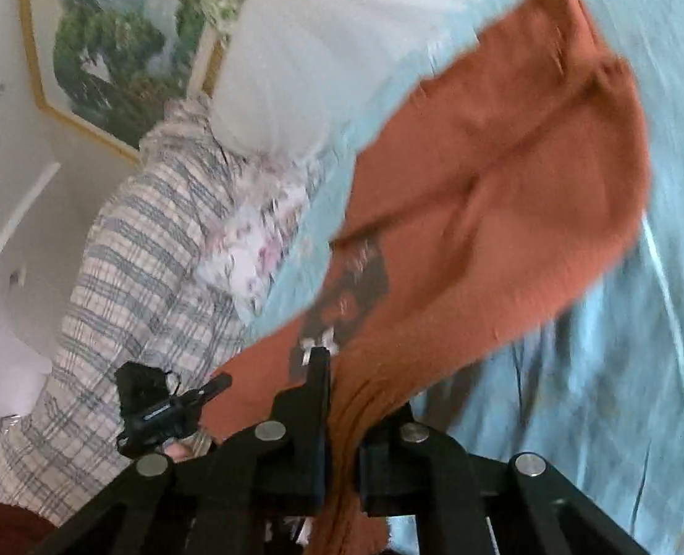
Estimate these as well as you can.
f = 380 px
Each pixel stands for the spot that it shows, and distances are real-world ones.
How much distance lies between pixel (246, 150) and pixel (247, 184), point to point? Roughly is fine.
=> approximately 10 cm
How much distance lies between pixel (182, 434) and pixel (91, 202), point to point? Roughly is fine.
=> approximately 239 cm
How much distance lies between pixel (27, 386) and pixel (425, 163), point to point? Roughly is fine.
=> approximately 304 cm
